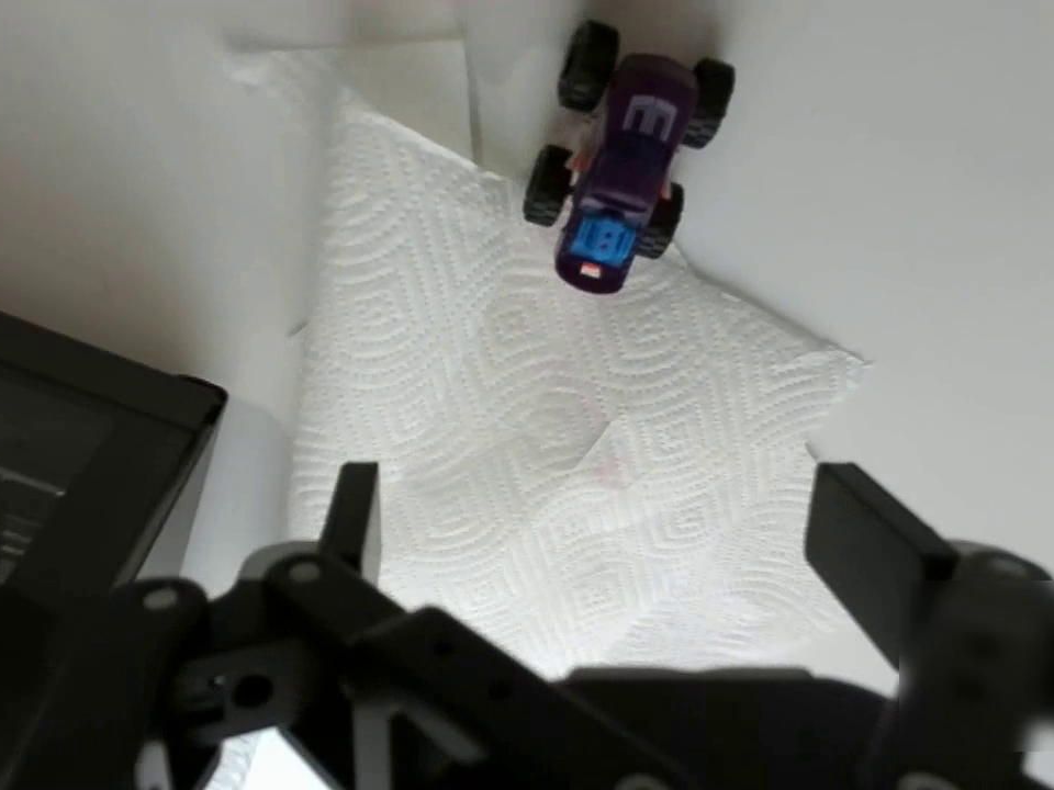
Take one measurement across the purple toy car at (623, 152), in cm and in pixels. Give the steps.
Physical size ≈ 7.6 cm
Edges: (580, 288), (655, 55)
Size in the image = √((655 − 580)² + (288 − 55)²) = 245 px
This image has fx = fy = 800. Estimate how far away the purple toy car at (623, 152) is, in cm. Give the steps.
Depth = focal length × physical size ÷ size in the image = 800 × 7.6 ÷ 245 = 24.8 cm
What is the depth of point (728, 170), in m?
0.303
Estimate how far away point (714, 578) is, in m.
0.409
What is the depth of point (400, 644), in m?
0.092
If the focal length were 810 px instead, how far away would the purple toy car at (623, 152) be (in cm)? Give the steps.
Depth = focal length × physical size ÷ size in the image = 810 × 7.6 ÷ 245 = 25.1 cm
